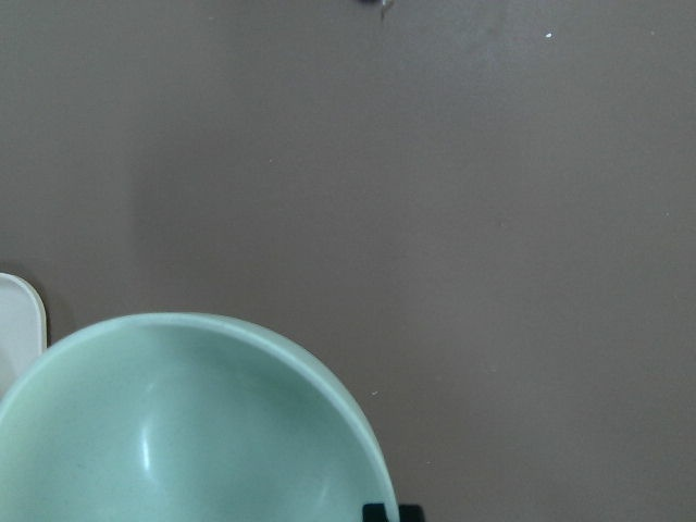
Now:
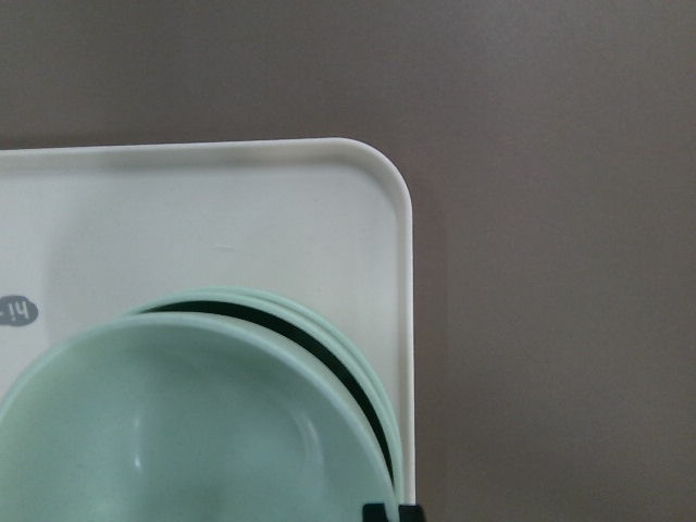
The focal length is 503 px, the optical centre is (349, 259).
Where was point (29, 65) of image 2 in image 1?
out of view
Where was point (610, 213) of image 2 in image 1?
hidden
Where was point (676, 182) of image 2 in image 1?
[207, 300]
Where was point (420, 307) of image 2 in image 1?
hidden
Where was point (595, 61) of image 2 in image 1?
[156, 224]
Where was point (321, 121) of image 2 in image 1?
[2, 258]
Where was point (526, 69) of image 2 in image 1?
[117, 228]
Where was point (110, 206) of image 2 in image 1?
out of view
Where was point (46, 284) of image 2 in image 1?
out of view
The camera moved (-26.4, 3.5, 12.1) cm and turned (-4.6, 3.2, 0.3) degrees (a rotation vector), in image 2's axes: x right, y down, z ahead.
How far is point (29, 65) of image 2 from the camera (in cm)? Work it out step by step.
Match in image 1: out of view, so can't triangulate
Estimated depth: about 24.2 cm
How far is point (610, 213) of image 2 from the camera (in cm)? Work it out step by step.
Match in image 1: hidden, so can't triangulate
Estimated depth: about 22.7 cm
